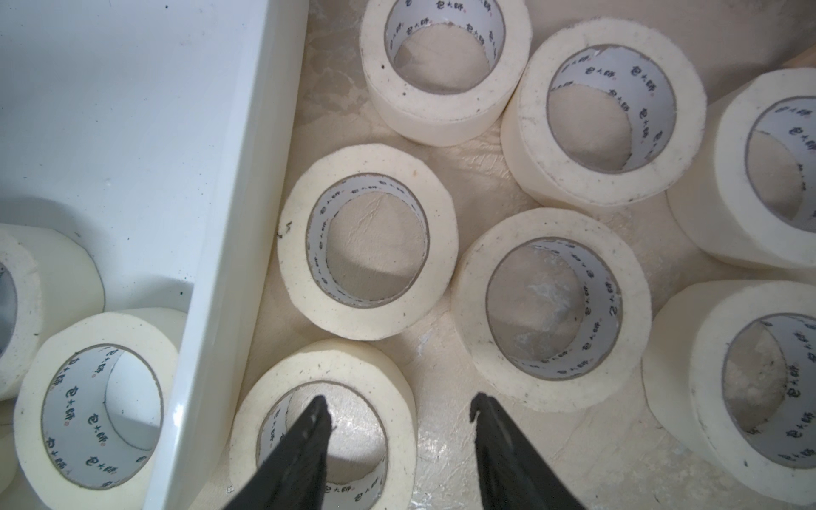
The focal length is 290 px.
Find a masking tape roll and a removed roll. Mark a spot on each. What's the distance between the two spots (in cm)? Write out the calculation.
Masking tape roll: at (723, 445), depth ~ 16.3 cm
Removed roll: at (619, 57), depth ~ 19.3 cm
Offset across the image ~ 22.8 cm
Depth offset = 19.3 - 16.3 = 3.0 cm
Straight-line distance = sqrt(offset across the image**2 + depth offset**2) = sqrt(22.8**2 + 3.0**2) = 23.0 cm
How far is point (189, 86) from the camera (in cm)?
23.6
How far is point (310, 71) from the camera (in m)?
0.233
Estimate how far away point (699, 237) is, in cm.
20.1
